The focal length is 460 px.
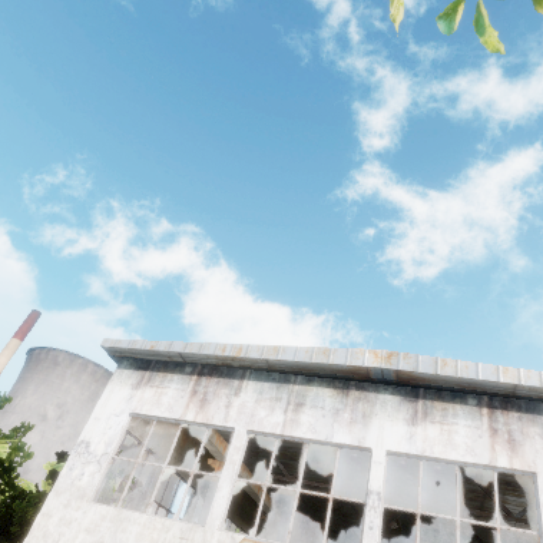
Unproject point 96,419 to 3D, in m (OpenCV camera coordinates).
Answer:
(-5.50, 4.69, 15.65)

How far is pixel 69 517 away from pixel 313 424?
7229 millimetres

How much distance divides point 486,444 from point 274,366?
21.3ft

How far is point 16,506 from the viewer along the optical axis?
66.2 feet

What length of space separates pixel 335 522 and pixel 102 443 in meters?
20.5

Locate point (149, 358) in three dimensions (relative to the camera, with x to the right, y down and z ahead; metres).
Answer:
(-4.13, 3.00, 16.72)

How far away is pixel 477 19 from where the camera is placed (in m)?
2.01

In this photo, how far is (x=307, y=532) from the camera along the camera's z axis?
34.1 m

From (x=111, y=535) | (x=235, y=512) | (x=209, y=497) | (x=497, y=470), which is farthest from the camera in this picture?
(x=235, y=512)

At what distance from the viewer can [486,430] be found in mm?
12187

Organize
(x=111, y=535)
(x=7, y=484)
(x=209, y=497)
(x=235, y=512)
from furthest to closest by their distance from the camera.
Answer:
(x=235, y=512) → (x=7, y=484) → (x=209, y=497) → (x=111, y=535)

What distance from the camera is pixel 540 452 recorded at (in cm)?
1150

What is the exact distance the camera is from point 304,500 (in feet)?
84.7

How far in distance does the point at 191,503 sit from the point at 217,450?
6.46m

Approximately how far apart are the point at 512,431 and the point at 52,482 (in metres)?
20.3

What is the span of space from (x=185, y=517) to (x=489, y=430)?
15004 millimetres

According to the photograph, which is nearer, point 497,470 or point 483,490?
point 497,470

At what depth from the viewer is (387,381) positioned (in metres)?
14.0

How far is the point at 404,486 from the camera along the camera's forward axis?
842 inches

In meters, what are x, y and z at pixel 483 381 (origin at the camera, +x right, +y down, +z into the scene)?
(5.98, 3.05, 12.50)

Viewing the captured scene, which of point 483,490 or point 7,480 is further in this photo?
point 7,480

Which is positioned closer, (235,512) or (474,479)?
(474,479)

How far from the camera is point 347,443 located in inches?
511
